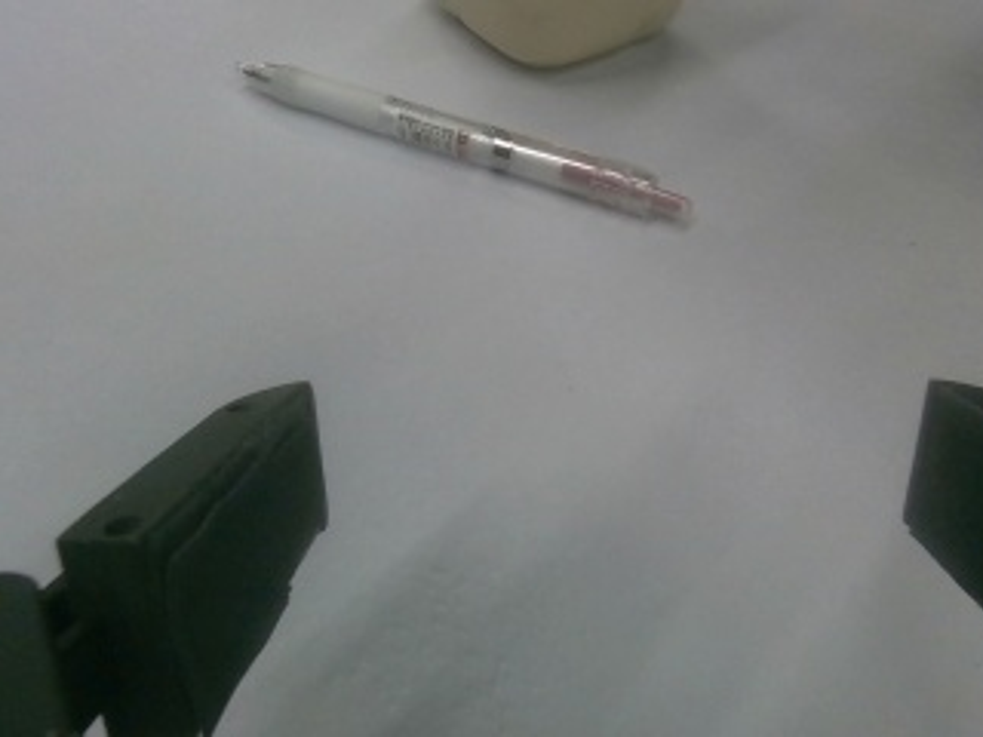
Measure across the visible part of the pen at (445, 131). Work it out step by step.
True span ≈ 14.7 cm
Opposite edges: (240, 68), (689, 207)
Span in pixels = √((689 - 240)² + (207 - 68)²) = 470 px
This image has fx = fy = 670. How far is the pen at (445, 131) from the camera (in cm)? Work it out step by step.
Distance from the camera = focal length × true span / span in pixels = 670 × 14.7 / 470 = 21.0 cm
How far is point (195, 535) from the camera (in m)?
0.06
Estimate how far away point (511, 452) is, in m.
0.15
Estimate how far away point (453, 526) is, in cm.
13.5
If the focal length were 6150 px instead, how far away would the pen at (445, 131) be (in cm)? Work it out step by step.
Distance from the camera = focal length × true span / span in pixels = 6150 × 14.7 / 470 = 192.4 cm
